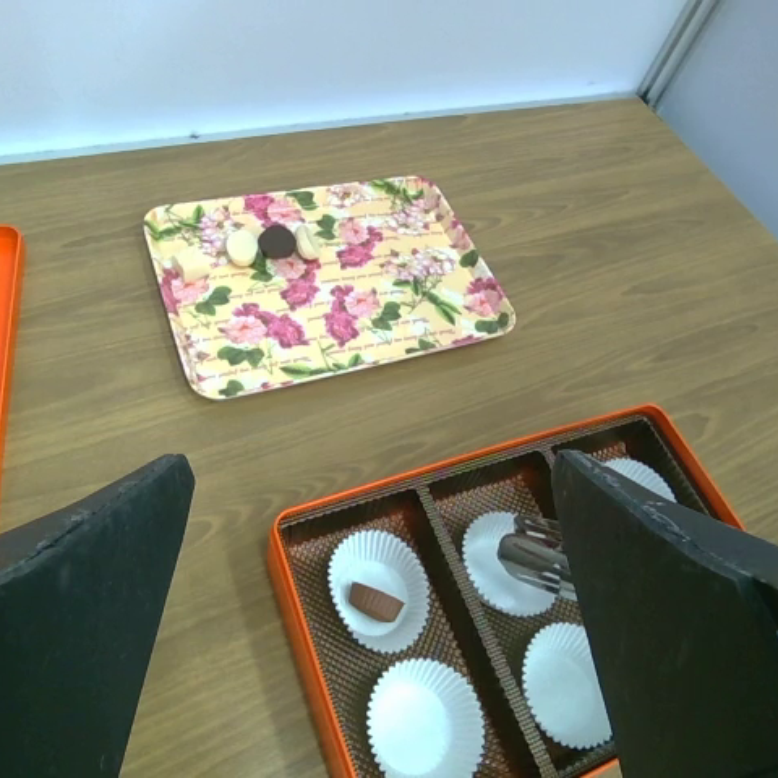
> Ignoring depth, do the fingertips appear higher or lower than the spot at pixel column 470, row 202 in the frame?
lower
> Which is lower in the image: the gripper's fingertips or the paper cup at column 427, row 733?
the paper cup at column 427, row 733
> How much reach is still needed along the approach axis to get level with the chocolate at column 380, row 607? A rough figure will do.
3 in
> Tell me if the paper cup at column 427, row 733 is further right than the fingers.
yes
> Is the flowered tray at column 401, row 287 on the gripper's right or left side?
right
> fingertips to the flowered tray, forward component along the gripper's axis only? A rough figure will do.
14 in
